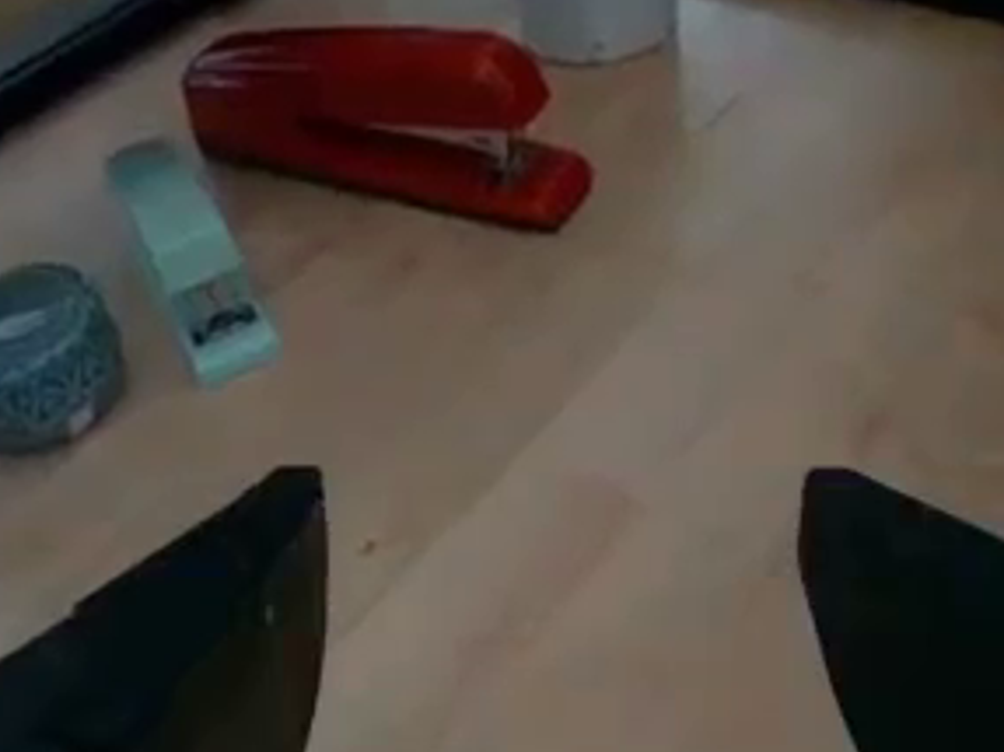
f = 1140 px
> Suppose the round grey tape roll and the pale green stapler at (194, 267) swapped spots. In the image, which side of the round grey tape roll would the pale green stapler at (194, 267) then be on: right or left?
left
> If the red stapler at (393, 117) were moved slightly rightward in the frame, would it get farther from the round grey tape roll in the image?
yes
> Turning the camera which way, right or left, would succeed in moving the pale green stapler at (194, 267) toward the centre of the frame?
left
